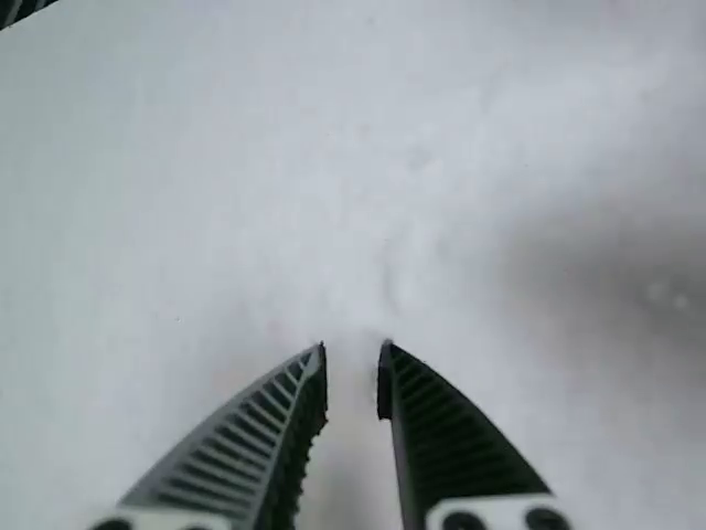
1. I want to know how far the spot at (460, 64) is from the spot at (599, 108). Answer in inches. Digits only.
2.3
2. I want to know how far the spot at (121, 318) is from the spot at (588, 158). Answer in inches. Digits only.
7.9
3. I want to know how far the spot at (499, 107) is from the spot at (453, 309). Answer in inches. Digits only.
3.1
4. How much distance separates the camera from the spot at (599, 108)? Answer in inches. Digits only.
6.5
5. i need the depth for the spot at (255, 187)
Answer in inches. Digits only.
8.8
